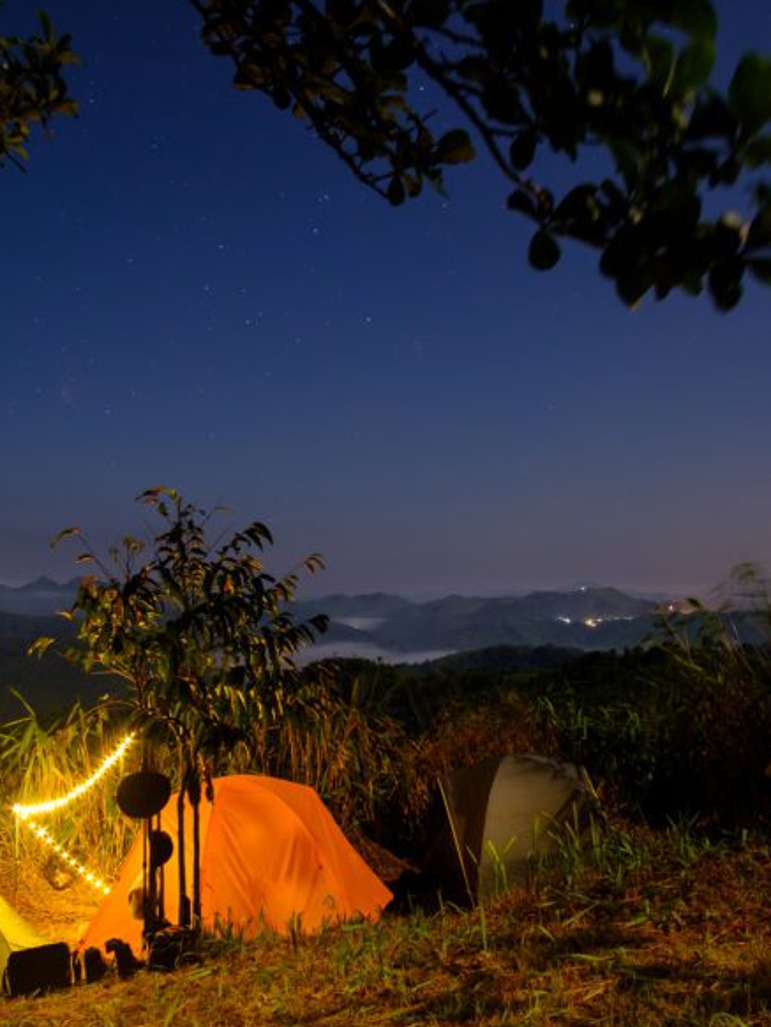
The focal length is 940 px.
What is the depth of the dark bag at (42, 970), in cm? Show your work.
Endpoints: (1, 979), (74, 964)
Actual span ≈ 37.8 cm
Apparent span = √((74 - 1)² + (979 - 964)²) = 75 px
Distance = focal length × actual span / apparent span = 940 × 37.8 / 75 = 473.8 cm
